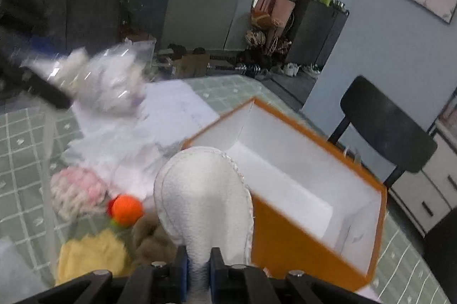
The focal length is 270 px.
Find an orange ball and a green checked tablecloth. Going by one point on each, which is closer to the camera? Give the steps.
Orange ball: at (126, 210), depth ≈ 33.8 cm
Green checked tablecloth: at (8, 164), depth ≈ 37.2 cm
Compare the depths: 33.8 < 37.2
Answer: orange ball
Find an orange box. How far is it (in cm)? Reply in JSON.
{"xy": [307, 239], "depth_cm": 29.0}
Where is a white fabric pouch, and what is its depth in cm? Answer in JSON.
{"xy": [204, 200], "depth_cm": 14.5}
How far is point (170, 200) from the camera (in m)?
0.149
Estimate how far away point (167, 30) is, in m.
2.095
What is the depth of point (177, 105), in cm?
58.0
